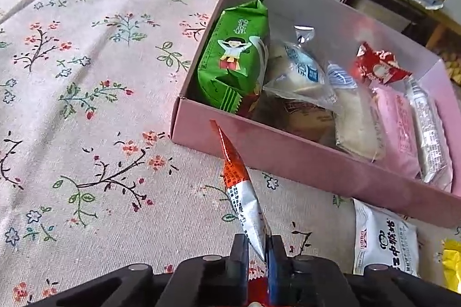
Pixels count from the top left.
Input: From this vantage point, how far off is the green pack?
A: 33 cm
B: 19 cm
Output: B
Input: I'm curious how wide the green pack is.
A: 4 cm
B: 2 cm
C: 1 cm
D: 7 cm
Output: A
